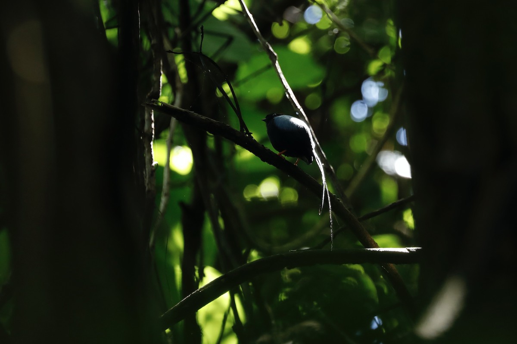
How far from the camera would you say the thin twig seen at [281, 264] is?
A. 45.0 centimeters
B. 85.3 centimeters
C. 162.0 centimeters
B. 85.3 centimeters
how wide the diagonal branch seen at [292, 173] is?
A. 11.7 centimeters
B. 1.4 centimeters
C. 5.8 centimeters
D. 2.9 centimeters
B. 1.4 centimeters
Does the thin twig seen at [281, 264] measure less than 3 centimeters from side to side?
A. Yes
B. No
A. Yes
